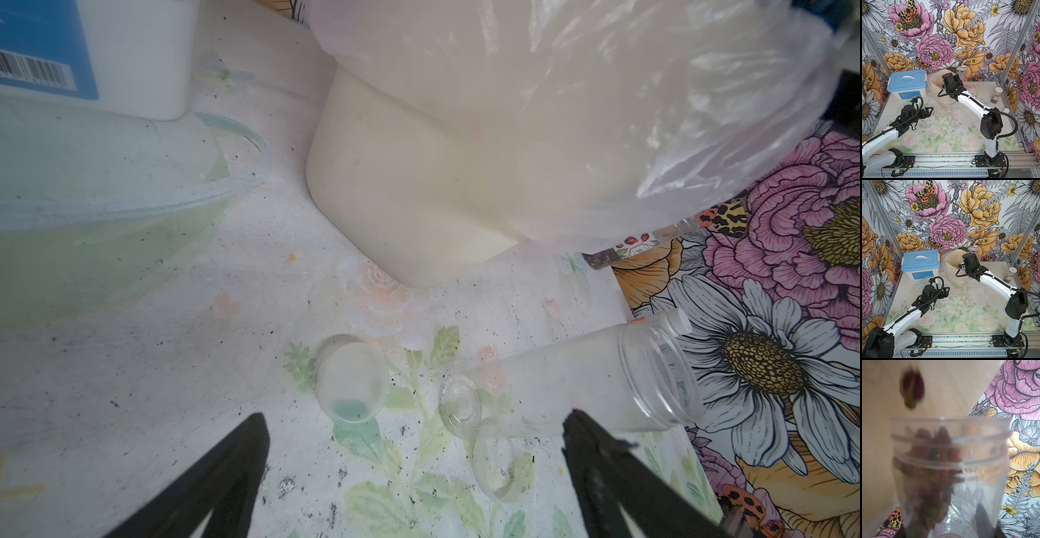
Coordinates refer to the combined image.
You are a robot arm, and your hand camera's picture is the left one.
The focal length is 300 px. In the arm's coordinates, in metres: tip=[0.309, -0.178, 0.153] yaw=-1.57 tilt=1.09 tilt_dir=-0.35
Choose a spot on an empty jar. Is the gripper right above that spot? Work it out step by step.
Empty jar: at (581, 376)
Where the gripper would land: (298, 438)
Offset right in the image ≈ 0.124 m
Offset up in the image ≈ 0.029 m
Image right, in the arm's axes = (cos(yaw), sin(yaw)) = (cos(-1.57), sin(-1.57)) = (0.001, -1.000)
Image up, in the arm's axes = (-sin(yaw), cos(yaw)) = (1.000, 0.001)
Move = offset right × image right + offset up × image up = 0.124 × (0.001, -1.000) + 0.029 × (1.000, 0.001) = (0.029, -0.124) m
Target = tip + move = (0.309, -0.178) + (0.029, -0.124) = (0.338, -0.302) m
Length of the move = √(0.029² + (-0.124)²) = 0.127 m
Lined up (within 0.02 m)? 0.127 ≥ 0.02, so no
